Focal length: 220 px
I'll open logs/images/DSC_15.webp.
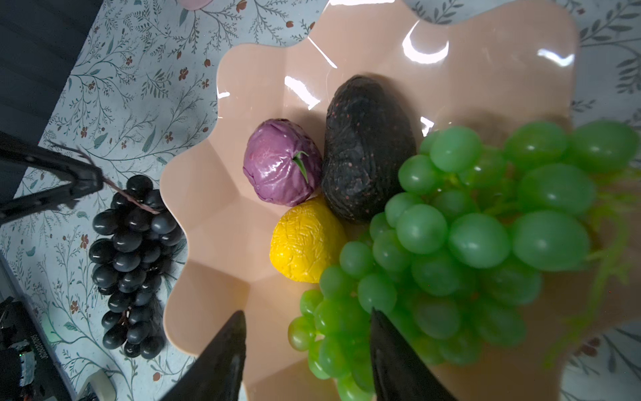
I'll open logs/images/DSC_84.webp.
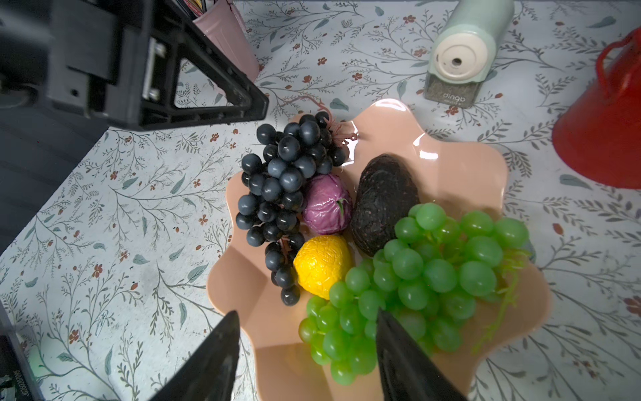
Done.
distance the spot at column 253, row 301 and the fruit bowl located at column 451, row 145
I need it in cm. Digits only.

21.5

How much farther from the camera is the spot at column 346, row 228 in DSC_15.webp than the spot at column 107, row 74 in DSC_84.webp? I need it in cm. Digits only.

4.6

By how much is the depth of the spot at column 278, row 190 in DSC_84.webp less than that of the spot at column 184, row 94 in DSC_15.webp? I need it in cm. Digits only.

9.3

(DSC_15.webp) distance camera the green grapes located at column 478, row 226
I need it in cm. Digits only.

7.7

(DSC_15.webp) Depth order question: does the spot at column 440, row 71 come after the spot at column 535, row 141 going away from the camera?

yes

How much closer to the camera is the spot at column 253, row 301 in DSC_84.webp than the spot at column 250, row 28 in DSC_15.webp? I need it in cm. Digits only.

5.4

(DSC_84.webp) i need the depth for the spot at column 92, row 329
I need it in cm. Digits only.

29.1

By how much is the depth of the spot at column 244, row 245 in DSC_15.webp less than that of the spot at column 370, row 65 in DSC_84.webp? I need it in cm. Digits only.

15.9

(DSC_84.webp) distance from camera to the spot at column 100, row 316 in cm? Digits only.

29.6

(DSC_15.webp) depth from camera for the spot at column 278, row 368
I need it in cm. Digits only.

13.6

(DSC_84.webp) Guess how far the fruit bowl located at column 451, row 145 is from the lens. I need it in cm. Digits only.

19.4

